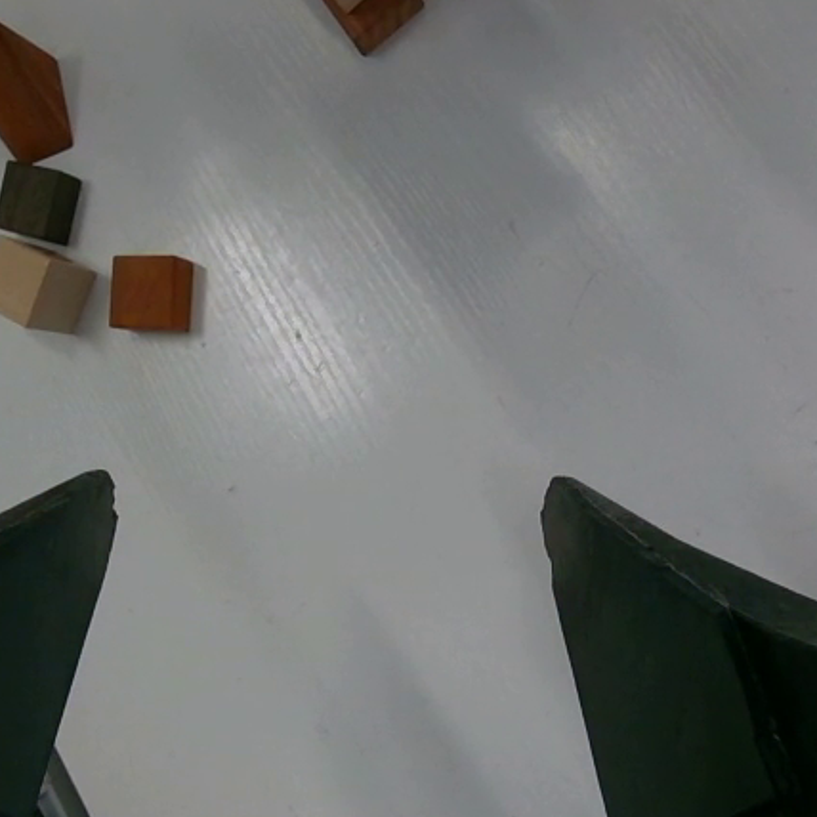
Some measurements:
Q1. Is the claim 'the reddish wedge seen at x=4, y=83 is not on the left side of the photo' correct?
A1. no

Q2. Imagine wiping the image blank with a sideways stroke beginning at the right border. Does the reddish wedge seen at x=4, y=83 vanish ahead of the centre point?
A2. no

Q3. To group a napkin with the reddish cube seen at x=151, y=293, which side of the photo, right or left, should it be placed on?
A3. left

